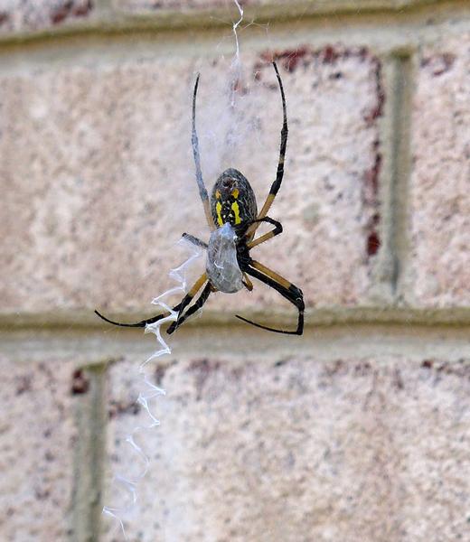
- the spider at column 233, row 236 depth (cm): 24.3
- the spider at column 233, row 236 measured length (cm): 5.3
